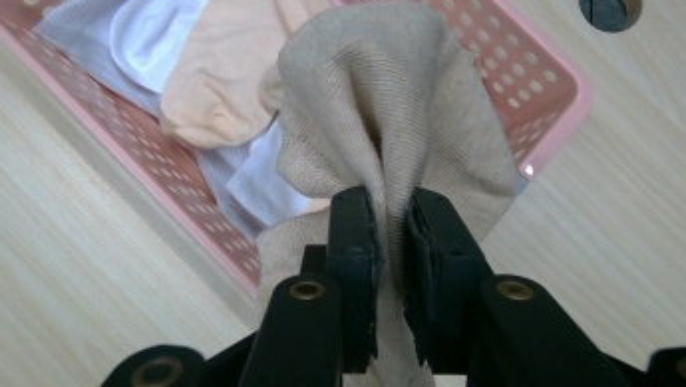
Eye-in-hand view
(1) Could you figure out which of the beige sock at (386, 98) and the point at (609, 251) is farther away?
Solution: The point at (609, 251) is the more distant one.
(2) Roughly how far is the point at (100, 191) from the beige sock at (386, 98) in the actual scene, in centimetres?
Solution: 27.4cm
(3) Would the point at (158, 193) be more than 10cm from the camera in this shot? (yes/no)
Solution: Yes.
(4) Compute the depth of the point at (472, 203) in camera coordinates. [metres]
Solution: 0.132m or so.
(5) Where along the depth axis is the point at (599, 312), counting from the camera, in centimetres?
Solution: 30.6cm from the camera.
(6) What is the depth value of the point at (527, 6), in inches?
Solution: About 12.7in.
